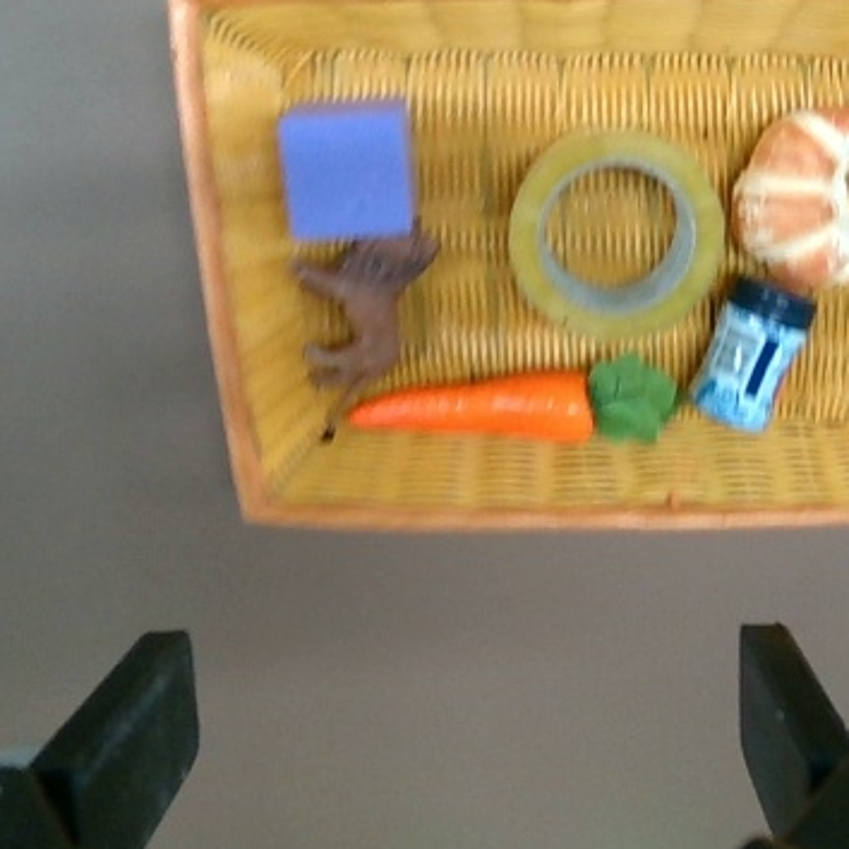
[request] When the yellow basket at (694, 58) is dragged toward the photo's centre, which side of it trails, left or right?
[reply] Right
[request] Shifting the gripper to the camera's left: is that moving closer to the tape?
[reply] No
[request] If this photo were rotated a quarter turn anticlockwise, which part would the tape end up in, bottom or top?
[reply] Top
